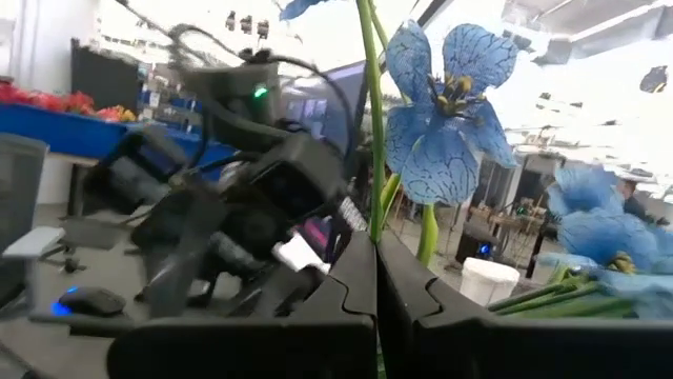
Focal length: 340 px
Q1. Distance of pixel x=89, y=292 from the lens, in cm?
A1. Approximately 68.6 centimetres.

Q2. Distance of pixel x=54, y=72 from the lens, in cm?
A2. Approximately 320.0 centimetres.

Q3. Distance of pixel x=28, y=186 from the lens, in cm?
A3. Approximately 141.7 centimetres.

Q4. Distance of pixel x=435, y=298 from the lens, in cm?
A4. Approximately 6.4 centimetres.

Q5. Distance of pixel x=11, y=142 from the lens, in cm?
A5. Approximately 141.3 centimetres.

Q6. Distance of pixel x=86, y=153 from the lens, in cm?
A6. Approximately 168.3 centimetres.

